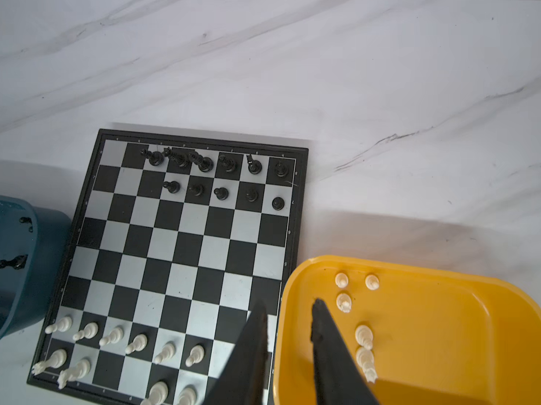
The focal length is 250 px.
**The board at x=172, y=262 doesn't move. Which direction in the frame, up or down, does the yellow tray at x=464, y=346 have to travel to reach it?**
Up.

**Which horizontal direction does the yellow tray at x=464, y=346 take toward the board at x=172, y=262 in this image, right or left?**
Left.

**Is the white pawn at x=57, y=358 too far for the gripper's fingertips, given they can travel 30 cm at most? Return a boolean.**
True

